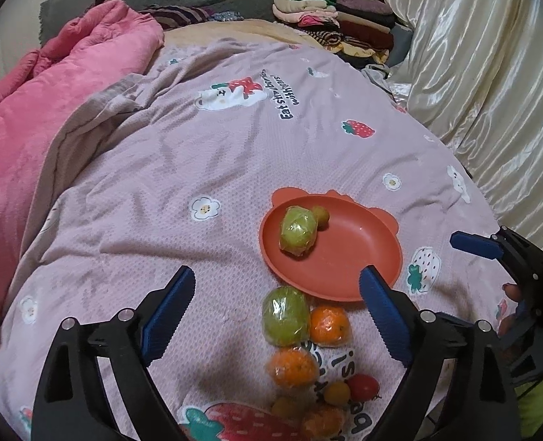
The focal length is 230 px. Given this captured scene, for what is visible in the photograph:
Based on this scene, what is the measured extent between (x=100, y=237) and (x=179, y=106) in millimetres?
268

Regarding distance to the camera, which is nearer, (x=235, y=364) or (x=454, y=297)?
(x=235, y=364)

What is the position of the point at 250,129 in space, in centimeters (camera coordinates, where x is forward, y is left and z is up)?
(33.3, 3.4, 14.1)

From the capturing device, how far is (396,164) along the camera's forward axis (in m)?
0.340

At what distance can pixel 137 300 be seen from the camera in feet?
0.601

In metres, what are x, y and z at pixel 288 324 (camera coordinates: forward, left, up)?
(0.172, -0.013, -0.086)

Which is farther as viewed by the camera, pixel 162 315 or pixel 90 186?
pixel 90 186

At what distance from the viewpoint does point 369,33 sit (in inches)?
44.90

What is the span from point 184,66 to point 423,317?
573 millimetres

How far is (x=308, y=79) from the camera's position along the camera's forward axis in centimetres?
50.7

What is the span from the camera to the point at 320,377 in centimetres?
17.5

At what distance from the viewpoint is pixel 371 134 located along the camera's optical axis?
388 mm

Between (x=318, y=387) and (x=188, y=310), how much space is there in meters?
0.143

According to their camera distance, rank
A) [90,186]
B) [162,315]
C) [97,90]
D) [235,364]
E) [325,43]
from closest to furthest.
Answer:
[162,315] → [235,364] → [90,186] → [97,90] → [325,43]

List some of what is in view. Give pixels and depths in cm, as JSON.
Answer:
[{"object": "bedspread", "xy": [147, 181], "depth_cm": 24.5}, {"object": "wrapped green fruit", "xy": [285, 316], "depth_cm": 17.5}]

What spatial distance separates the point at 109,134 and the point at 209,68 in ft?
1.120

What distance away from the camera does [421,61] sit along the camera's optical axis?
96.4cm

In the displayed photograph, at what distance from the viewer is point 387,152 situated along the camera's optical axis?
355 millimetres
